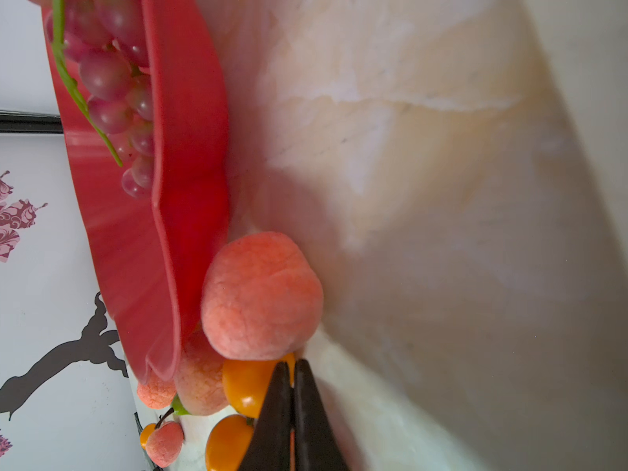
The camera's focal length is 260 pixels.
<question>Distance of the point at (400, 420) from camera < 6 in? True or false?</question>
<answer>True</answer>
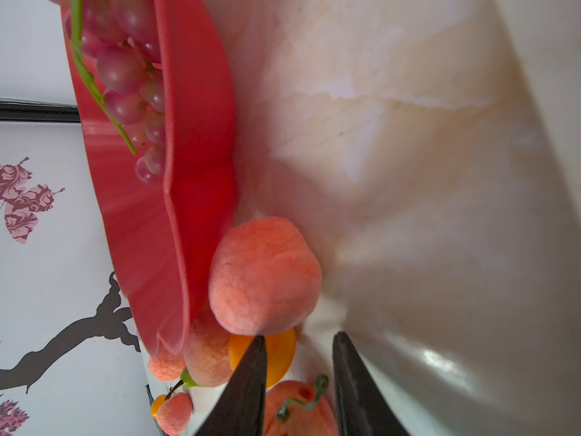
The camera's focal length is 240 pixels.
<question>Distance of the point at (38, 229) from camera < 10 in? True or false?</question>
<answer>False</answer>
